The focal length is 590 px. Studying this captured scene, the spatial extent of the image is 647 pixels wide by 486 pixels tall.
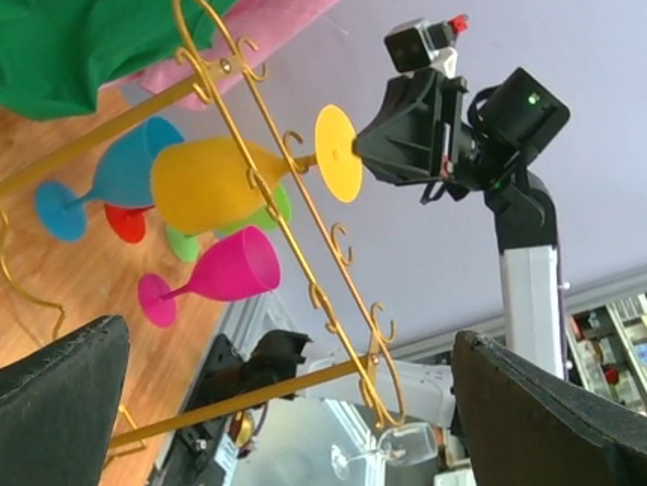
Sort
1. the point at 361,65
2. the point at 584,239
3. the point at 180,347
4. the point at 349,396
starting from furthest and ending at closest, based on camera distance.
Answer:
the point at 584,239, the point at 361,65, the point at 180,347, the point at 349,396

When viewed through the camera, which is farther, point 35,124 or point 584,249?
point 584,249

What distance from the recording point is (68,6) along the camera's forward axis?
23.03 inches

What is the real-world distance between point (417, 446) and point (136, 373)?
1.765ft

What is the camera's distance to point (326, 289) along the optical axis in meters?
1.07

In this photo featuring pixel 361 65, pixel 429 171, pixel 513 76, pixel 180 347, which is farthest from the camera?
pixel 361 65

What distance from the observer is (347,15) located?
32.55 inches

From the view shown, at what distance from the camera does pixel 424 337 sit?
109.8cm

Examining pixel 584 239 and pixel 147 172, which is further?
pixel 584 239

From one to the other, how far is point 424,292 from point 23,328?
26.77 inches

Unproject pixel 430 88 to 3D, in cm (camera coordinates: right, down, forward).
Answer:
(9.5, -13.7, 53.3)

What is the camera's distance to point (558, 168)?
902 mm

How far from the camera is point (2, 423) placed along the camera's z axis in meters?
0.08

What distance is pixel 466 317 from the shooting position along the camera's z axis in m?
1.06

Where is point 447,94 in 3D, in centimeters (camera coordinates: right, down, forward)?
(11.1, -13.4, 54.0)

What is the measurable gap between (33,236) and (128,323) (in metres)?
0.16

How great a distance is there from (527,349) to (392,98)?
304 mm

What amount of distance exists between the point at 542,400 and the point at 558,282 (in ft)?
1.86

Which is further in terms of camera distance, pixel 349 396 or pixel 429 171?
pixel 349 396

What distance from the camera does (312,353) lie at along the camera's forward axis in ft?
2.44

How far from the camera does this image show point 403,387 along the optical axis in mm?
701

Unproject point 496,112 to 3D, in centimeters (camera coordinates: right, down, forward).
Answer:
(16.3, -12.3, 56.9)

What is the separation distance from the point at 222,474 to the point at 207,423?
0.07 meters
